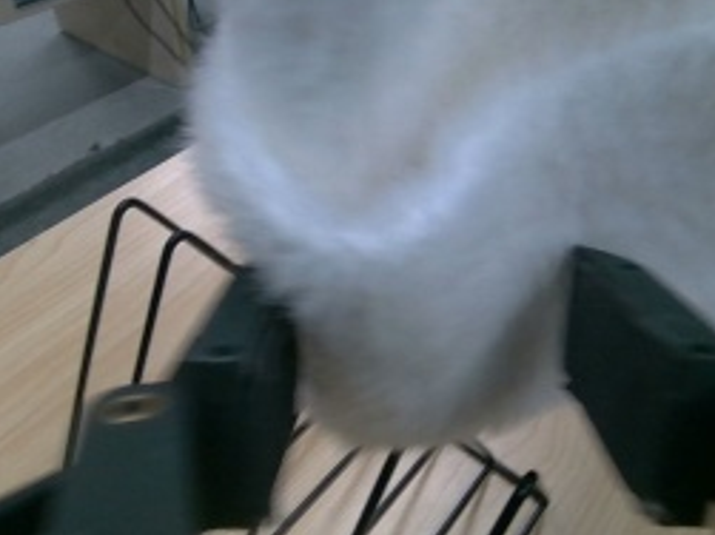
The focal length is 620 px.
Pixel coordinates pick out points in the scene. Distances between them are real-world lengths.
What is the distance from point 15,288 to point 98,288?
0.056 metres

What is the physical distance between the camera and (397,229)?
0.090m

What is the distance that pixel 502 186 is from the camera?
93mm

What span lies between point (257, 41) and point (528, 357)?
70 mm

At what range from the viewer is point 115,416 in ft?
0.216

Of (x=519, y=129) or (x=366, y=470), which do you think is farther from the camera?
(x=366, y=470)

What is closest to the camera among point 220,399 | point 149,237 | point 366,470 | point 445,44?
point 220,399

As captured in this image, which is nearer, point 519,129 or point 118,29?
point 519,129

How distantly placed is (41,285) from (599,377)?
16.25 inches

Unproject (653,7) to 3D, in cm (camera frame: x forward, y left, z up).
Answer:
(9.1, -4.5, 3.9)

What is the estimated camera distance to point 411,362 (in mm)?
96

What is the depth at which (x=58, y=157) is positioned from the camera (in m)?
1.473

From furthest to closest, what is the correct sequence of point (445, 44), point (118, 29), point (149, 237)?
point (118, 29), point (149, 237), point (445, 44)

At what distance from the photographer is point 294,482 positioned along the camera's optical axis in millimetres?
327

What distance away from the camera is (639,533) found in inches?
12.24

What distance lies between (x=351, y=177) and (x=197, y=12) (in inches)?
67.45

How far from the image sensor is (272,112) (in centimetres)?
9.0

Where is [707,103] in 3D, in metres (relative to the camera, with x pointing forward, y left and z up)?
(0.091, -0.053, 0.025)

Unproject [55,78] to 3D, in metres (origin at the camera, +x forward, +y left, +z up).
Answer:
(1.717, 0.835, 0.525)

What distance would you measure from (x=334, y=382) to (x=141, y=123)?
5.359 ft

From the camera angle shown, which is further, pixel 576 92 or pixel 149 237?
pixel 149 237

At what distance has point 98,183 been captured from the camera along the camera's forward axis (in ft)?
4.685

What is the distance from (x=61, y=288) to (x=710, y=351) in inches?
16.55
